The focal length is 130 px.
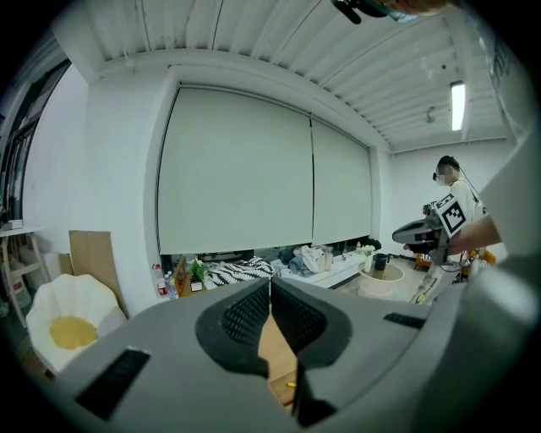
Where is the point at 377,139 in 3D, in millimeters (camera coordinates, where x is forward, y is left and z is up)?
(2083, -2376, 1735)

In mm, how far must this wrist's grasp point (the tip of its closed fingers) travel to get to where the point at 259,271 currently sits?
801

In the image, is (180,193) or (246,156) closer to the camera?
(180,193)

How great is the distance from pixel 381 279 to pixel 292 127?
7.037 feet

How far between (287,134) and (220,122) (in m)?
0.81

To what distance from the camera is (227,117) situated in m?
1.13

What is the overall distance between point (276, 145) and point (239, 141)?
1.434 ft

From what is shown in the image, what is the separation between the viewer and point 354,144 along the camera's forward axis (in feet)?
6.82

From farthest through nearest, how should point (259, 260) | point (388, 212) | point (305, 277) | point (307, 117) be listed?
point (388, 212), point (307, 117), point (305, 277), point (259, 260)

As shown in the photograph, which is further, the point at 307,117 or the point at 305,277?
the point at 307,117

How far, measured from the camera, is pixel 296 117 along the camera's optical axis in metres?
1.48

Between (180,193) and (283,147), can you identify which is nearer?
(180,193)

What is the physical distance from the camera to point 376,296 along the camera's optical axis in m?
1.12

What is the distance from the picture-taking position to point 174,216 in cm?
100.8

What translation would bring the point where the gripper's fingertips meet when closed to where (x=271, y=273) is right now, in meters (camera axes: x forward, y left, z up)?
(0.784, 0.000, -0.365)

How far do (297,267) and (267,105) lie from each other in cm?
209.2

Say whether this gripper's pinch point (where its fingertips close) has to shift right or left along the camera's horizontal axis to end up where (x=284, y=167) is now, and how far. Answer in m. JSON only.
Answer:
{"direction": "right", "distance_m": 0.154}

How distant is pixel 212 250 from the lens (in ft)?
3.80

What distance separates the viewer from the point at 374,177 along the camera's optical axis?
7.534 feet

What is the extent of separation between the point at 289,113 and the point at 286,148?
1.810ft

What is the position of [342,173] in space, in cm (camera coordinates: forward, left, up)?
(189.8, -119.7, 71.7)

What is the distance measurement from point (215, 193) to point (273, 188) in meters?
0.62

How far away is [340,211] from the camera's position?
1.89 m

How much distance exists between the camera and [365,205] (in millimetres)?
2268

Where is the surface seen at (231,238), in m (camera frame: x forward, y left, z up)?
(1.230, 0.392, -0.211)

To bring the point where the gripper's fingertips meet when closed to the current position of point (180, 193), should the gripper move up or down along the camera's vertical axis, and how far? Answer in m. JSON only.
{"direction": "up", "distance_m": 0.270}

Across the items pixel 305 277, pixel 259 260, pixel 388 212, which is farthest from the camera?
pixel 388 212
